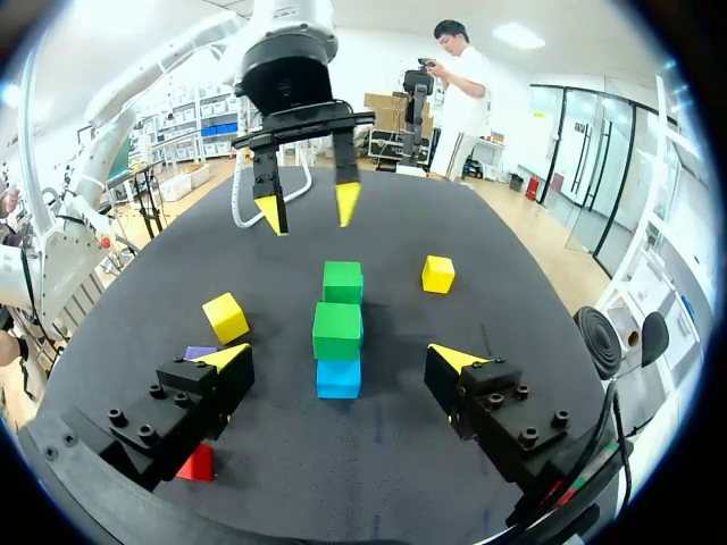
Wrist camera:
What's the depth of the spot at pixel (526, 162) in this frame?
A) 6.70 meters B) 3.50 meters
B)
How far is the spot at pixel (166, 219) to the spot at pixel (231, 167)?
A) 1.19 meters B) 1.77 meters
B)
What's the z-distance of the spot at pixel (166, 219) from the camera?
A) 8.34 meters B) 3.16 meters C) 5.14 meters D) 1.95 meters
D)
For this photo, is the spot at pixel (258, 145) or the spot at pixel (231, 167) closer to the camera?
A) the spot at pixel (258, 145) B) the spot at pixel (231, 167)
A)
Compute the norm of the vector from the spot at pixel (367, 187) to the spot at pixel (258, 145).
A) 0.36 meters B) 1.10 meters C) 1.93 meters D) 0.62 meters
A)
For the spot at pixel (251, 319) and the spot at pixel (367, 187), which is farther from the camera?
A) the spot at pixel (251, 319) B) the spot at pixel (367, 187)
B)
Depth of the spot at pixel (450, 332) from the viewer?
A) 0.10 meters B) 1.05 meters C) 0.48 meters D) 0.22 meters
D)
